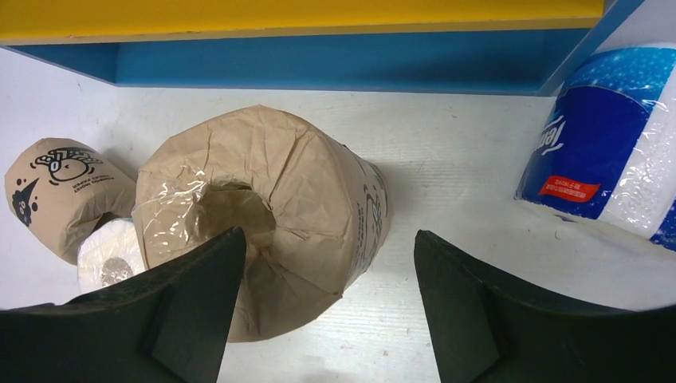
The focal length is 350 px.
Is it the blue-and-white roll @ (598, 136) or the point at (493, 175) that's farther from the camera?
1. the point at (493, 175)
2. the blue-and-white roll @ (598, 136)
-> 1. the point at (493, 175)
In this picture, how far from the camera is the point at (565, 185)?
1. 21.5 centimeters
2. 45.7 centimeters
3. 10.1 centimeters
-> 1. 21.5 centimeters
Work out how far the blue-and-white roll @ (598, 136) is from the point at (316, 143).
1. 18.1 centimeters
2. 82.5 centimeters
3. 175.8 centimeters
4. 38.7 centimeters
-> 1. 18.1 centimeters
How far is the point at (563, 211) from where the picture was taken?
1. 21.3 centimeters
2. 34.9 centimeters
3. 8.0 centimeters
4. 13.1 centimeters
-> 1. 21.3 centimeters
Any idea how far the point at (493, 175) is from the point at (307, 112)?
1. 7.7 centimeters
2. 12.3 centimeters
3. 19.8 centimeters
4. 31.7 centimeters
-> 3. 19.8 centimeters
